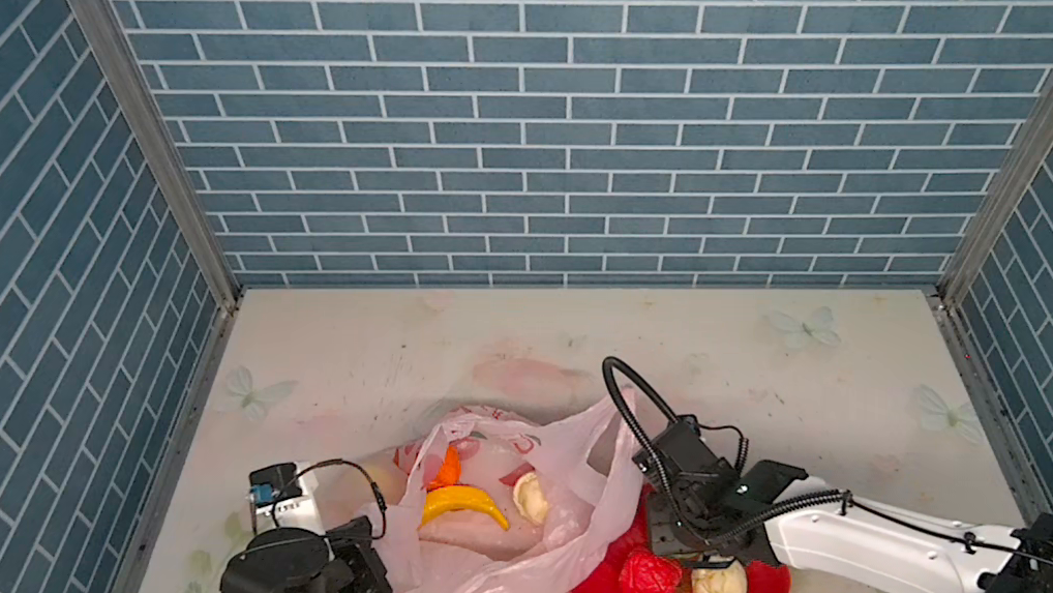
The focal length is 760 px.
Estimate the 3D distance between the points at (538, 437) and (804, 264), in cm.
59.5
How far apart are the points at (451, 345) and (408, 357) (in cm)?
6.8
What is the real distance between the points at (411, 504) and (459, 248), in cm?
50.9
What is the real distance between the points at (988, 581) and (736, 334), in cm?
73.2
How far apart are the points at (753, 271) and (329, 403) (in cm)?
69.9
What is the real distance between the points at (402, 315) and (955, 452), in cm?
83.7
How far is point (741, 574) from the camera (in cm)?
87.1
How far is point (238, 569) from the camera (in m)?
0.519
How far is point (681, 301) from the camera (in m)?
1.230
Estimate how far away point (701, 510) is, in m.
0.689
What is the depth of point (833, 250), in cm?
121.8
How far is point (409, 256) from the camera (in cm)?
122.7
